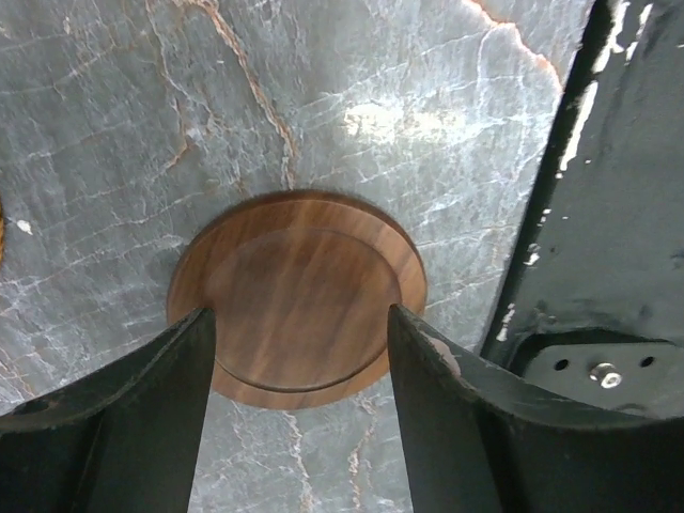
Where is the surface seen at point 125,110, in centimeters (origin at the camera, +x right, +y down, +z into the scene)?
(-5.8, -3.9, 12.0)

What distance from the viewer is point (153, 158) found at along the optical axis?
5.04 inches

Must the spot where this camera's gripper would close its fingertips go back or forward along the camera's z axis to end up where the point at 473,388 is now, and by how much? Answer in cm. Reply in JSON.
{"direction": "back", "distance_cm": 6.5}

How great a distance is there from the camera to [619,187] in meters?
0.17

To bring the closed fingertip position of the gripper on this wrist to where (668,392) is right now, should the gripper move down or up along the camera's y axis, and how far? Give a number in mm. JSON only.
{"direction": "down", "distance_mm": 44}

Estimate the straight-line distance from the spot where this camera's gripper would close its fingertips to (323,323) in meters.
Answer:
0.01

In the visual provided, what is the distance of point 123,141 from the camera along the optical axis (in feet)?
0.41

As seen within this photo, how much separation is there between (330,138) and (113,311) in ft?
0.30

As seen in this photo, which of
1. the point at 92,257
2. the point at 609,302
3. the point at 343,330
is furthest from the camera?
the point at 609,302

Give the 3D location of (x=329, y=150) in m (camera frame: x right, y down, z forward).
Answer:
(-0.004, -0.032, 0.138)

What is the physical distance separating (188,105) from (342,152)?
46mm

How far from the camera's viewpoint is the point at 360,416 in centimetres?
20.0

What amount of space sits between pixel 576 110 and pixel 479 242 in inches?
1.99

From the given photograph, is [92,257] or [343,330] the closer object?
[92,257]

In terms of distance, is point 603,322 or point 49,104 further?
point 603,322

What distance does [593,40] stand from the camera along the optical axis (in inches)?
5.47

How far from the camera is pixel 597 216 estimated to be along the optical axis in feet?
0.56

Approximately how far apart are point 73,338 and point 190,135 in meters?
0.08

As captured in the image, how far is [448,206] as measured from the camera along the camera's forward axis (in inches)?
6.18

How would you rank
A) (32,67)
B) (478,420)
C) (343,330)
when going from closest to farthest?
(478,420) < (32,67) < (343,330)

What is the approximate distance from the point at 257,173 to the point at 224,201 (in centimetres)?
1.3

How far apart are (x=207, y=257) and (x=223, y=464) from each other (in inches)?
4.24

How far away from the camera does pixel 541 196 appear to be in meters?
0.16

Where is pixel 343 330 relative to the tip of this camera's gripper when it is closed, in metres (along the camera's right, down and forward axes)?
(0.014, 0.007, 0.016)

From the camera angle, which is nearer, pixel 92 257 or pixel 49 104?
pixel 49 104

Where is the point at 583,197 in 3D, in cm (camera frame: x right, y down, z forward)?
(8.2, -2.0, 16.4)

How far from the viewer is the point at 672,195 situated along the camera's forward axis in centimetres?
16.9
